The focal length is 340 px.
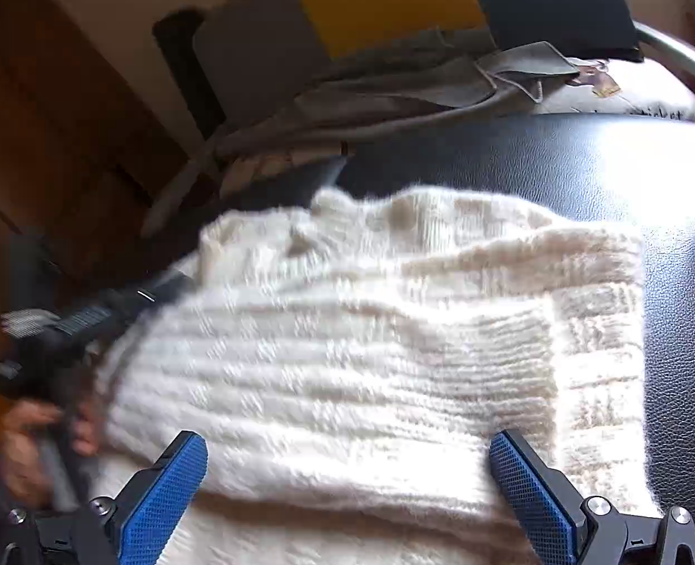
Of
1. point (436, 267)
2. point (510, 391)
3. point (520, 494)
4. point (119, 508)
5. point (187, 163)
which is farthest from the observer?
point (187, 163)

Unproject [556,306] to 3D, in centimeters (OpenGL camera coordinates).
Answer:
(8.6, -0.7, -12.1)

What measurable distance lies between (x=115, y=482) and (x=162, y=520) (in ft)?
0.55

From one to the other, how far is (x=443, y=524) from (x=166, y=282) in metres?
0.25

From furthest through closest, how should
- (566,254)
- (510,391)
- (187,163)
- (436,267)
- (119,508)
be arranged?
1. (187,163)
2. (436,267)
3. (566,254)
4. (510,391)
5. (119,508)

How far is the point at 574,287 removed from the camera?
121 millimetres

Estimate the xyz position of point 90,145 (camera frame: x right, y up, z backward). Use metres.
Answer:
(-0.912, 0.531, -0.902)

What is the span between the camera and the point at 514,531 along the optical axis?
0.08m

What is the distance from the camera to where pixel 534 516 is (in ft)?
0.21

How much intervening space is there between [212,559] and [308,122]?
65.7 centimetres

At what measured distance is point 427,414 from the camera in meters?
0.11

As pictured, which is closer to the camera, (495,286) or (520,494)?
(520,494)

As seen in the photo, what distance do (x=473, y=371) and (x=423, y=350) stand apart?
0.071ft

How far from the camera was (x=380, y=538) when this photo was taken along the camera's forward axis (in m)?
0.10

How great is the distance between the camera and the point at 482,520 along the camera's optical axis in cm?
8.1

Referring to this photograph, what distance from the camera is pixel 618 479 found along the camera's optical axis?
0.07m

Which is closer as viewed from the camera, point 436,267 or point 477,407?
point 477,407

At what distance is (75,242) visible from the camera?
85.8 centimetres

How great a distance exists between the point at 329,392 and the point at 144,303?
19.4cm

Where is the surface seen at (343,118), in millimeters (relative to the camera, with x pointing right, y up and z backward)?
(-7, 297, -564)

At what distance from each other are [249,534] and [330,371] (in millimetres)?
88

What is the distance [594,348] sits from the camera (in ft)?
0.34
